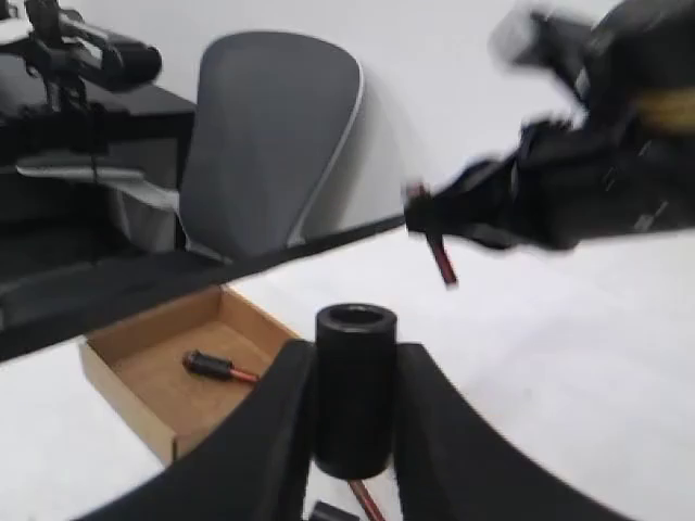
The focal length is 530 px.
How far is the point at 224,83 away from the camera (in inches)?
45.49

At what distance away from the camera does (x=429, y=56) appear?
2.878 feet

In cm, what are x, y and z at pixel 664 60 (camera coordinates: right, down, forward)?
(13.5, -7.6, 23.2)

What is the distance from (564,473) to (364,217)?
686 millimetres

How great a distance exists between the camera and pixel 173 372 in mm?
508

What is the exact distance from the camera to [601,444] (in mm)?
492

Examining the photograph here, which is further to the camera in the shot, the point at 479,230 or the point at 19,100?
the point at 19,100

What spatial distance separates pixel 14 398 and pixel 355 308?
45.7cm

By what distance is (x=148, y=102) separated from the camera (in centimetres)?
137.8

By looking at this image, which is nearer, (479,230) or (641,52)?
(641,52)

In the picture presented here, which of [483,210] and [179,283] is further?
[179,283]

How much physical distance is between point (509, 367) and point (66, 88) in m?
1.08

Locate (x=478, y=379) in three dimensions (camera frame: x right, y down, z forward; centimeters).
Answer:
(13.3, 14.6, 55.3)

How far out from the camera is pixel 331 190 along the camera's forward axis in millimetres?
1136

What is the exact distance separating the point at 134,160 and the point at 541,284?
0.99 m

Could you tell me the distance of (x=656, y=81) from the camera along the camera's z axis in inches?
9.34

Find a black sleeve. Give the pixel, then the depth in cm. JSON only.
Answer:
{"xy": [355, 404], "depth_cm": 10.6}

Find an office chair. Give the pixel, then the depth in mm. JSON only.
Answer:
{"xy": [266, 141], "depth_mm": 1066}

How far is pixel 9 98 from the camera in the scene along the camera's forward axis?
124.7 centimetres
